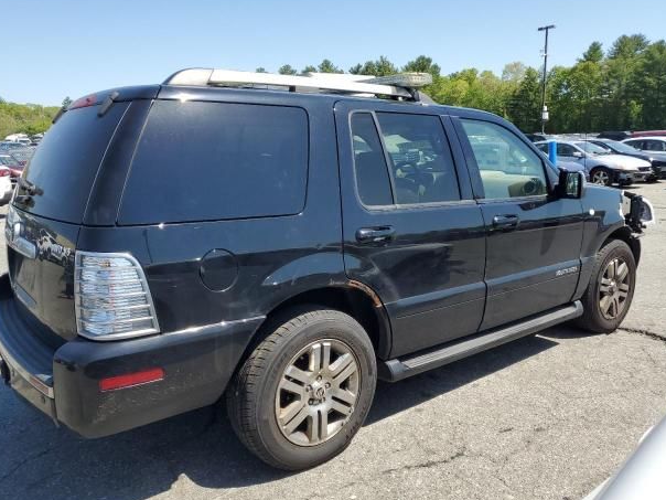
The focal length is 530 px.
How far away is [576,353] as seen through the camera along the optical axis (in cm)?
430

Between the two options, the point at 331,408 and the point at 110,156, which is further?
the point at 331,408

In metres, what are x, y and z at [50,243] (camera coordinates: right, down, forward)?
(-1.29, -0.03, 2.38)

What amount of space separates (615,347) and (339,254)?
299cm

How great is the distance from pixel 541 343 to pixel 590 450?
1.69 metres

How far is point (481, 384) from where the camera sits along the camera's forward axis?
3751 millimetres

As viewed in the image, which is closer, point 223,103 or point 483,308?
point 223,103

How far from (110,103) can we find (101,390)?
128cm

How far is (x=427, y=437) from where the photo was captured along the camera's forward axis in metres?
3.07

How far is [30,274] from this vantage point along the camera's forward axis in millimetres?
2624

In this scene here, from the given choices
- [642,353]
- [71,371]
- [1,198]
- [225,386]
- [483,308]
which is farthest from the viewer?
[1,198]

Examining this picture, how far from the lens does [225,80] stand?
106 inches

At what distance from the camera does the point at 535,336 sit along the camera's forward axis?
4.76 metres

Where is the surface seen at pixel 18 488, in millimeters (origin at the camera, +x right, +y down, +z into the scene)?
(-1567, 1185, 2605)

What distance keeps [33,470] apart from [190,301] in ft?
4.68

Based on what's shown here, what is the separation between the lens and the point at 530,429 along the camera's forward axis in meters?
3.14

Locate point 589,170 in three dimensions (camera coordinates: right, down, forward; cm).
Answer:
(890, -276, 1840)

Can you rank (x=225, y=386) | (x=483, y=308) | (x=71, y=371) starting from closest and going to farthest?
(x=71, y=371) < (x=225, y=386) < (x=483, y=308)

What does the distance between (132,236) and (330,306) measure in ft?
3.91

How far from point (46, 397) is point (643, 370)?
12.9ft

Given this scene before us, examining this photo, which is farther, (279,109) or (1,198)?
(1,198)

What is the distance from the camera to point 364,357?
2.88 m

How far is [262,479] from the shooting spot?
269cm
